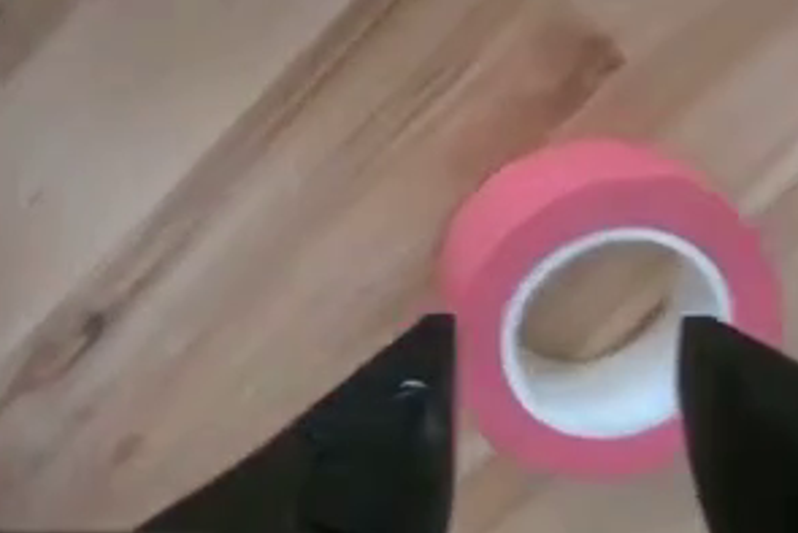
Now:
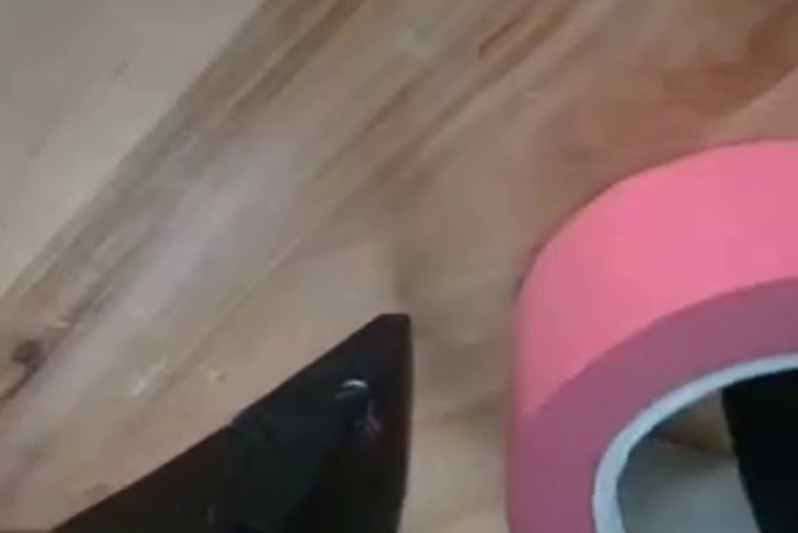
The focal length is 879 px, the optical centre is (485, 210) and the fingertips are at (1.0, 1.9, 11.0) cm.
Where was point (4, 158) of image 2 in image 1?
[109, 167]
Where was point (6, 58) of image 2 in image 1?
[125, 100]
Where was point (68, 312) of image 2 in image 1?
[132, 286]
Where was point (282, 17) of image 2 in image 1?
[296, 77]
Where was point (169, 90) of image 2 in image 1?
[226, 120]
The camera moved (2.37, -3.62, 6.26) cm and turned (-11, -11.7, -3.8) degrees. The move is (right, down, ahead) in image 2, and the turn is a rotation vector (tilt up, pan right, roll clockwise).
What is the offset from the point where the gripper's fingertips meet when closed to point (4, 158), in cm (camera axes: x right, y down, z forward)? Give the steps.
Same point in image 1: (109, 167)
Lens distortion: small
Corrected for the turn = (109, 167) rotated by (11, 11.7, 3.8) degrees = (308, -17)
Shift in x = 308 - 4 = 304 px
Pixels from centre = 308 - 485 = -177 px
Depth = (focal length · move right - pixels from centre · move ahead) / shift = (879 · 2.37 - (-177) · 6.26) / 304 = (2083.23 - (-1108.02)) / 304 = 3191.25 / 304 = 10.5 cm
Right of the camera = (x - centre x) · depth / focal length = (4 - 485) · 10.5 / 879 = -5.7 cm
Down from the camera = (y - centre y) · depth / focal length = (158 - 210) · 10.5 / 879 = -0.6 cm
Offset = (right, down, depth) - fingertips = (-5.7, -0.6, 10.5) - (1.0, 1.9, 11.0) = (-6.7, -2.5, -0.5) cm
Between the fingers? no
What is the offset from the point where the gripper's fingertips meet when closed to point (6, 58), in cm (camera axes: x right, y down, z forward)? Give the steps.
Same point in image 1: (125, 100)
Lens distortion: small
Corrected for the turn = (125, 100) rotated by (11, 11.7, 3.8) degrees = (324, -84)
Shift in x = 324 - 6 = 318 px
Pixels from centre = 324 - 485 = -161 px
Depth = (focal length · move right - pixels from centre · move ahead) / shift = (879 · 2.37 - (-161) · 6.26) / 318 = (2083.23 - (-1007.86)) / 318 = 3091.09 / 318 = 9.7 cm
Right of the camera = (x - centre x) · depth / focal length = (6 - 485) · 9.7 / 879 = -5.3 cm
Down from the camera = (y - centre y) · depth / focal length = (58 - 210) · 9.7 / 879 = -1.7 cm
Offset = (right, down, depth) - fingertips = (-5.3, -1.7, 9.7) - (1.0, 1.9, 11.0) = (-6.3, -3.6, -1.3) cm
Between the fingers? no
